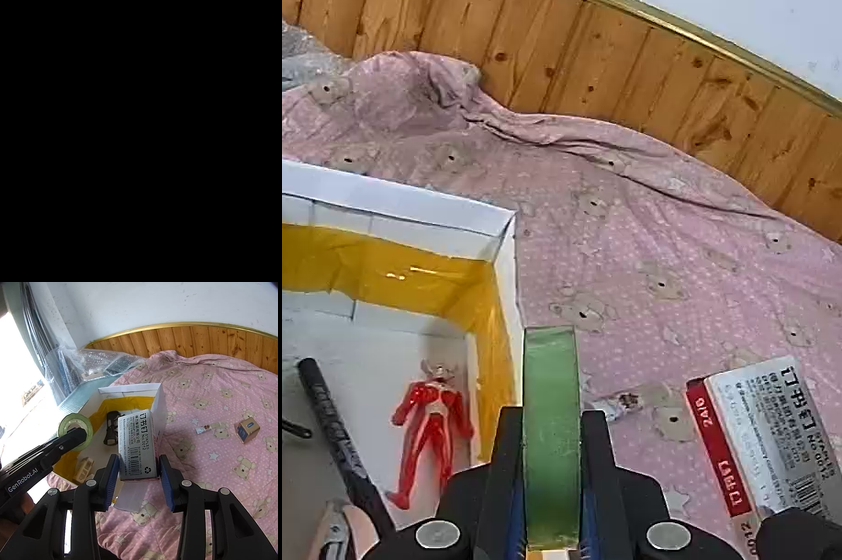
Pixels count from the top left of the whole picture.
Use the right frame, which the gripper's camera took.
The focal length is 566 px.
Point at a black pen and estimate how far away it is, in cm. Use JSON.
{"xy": [335, 429], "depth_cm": 31.4}
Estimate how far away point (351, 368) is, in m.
0.37
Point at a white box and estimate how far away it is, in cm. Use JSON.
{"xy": [358, 199], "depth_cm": 33.7}
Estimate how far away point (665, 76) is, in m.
0.69
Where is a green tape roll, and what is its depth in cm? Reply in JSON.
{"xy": [551, 429], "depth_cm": 9.8}
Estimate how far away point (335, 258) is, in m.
0.36
